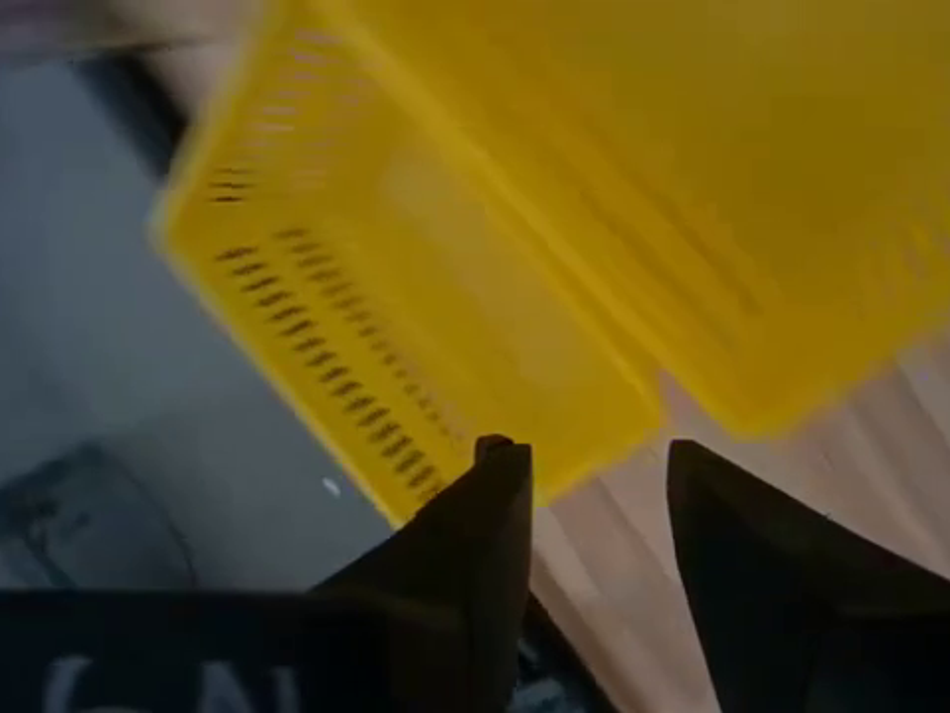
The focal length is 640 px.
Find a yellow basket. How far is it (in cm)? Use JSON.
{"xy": [418, 327], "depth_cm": 25.0}
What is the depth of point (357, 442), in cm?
22.4
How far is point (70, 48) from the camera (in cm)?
25.9
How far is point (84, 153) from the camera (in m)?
0.284
